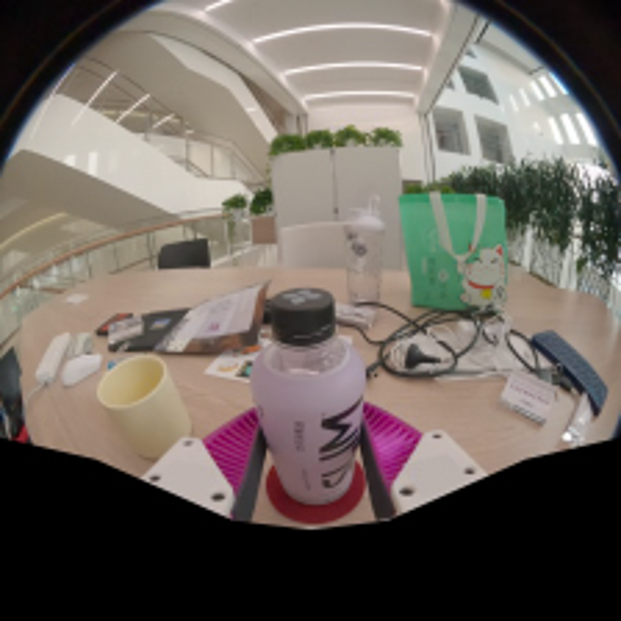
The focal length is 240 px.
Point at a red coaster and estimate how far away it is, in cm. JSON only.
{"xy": [298, 511], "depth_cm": 14.7}
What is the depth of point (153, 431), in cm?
17.4
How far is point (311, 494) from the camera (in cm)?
13.0
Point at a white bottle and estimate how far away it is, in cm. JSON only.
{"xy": [306, 386], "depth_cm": 9.2}
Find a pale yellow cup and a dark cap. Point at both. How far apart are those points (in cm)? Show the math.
Pale yellow cup: pixel (142, 403), depth ~ 16.5 cm
Dark cap: pixel (300, 317), depth ~ 9.2 cm
Difference in the image plane ~ 17.0 cm
Depth difference = 16.5 - 9.2 = 7.3 cm
Total distance = sqrt(difference in the image plane**2 + depth difference**2) = sqrt(17.0**2 + 7.3**2) = 18.5 cm
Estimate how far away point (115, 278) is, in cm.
121.6
